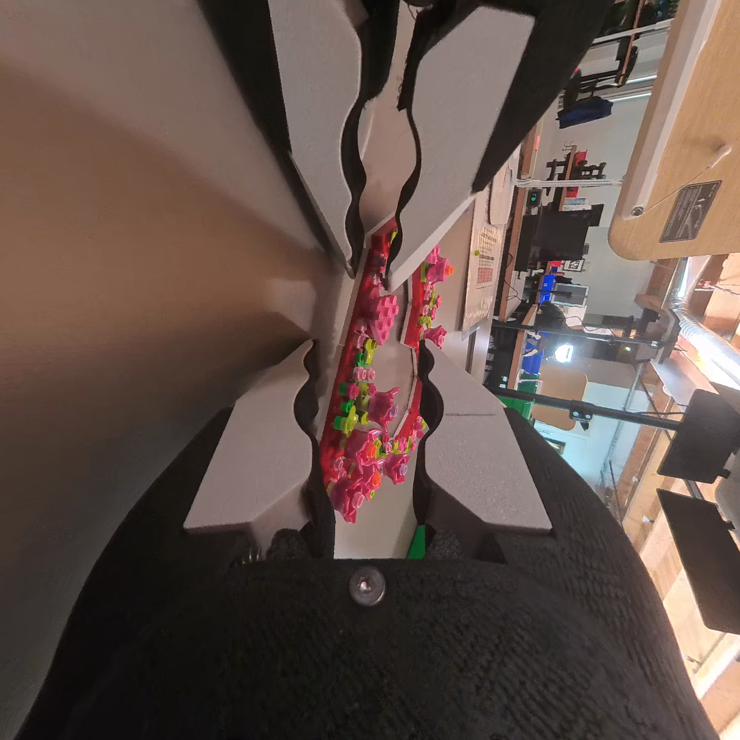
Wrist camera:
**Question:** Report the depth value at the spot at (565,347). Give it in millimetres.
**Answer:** 3734 millimetres.

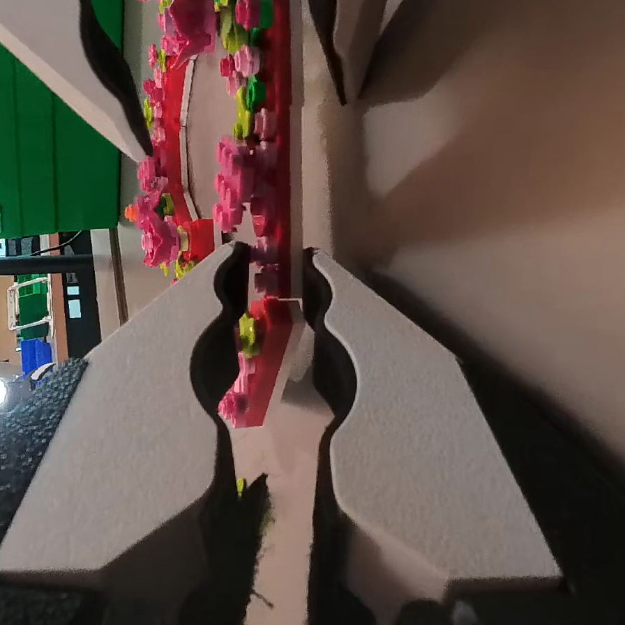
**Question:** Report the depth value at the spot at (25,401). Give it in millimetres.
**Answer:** 84 millimetres.

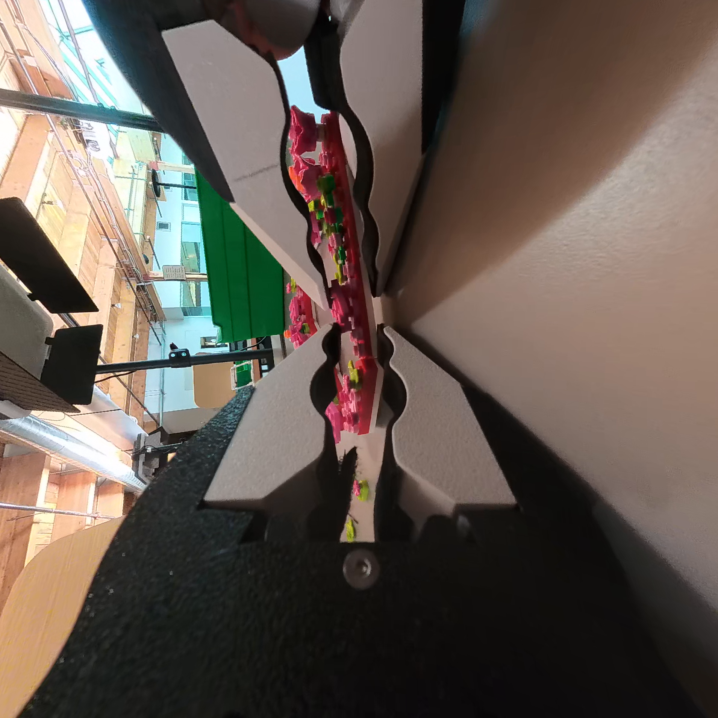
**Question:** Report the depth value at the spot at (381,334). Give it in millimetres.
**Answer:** 126 millimetres.

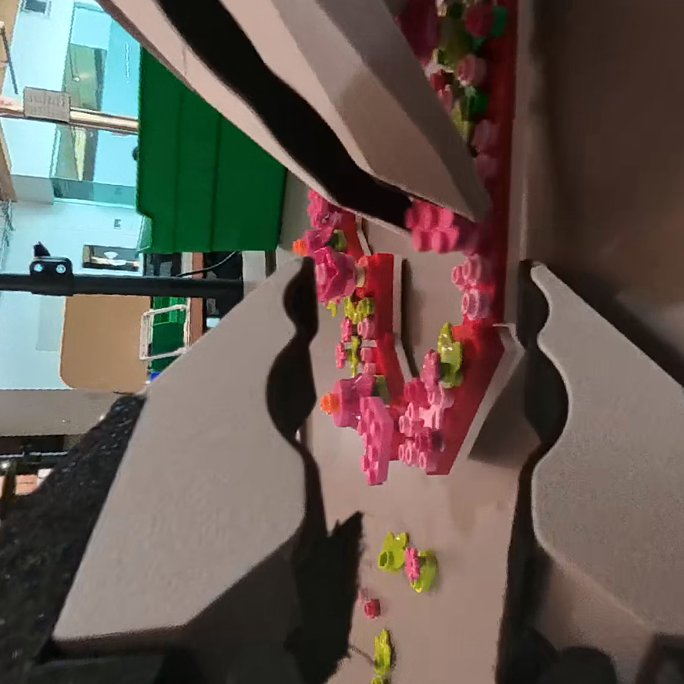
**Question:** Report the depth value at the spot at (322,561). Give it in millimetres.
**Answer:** 303 millimetres.

